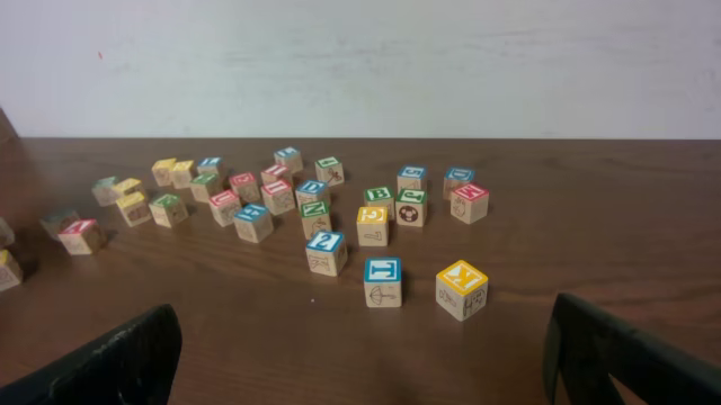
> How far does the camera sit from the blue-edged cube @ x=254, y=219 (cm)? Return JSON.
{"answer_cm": 39.5}
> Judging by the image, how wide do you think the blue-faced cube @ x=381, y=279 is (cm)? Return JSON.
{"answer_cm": 2.9}
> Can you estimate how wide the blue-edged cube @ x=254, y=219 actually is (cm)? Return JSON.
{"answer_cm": 4.4}
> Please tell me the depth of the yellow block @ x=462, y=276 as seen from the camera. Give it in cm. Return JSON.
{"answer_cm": 29.5}
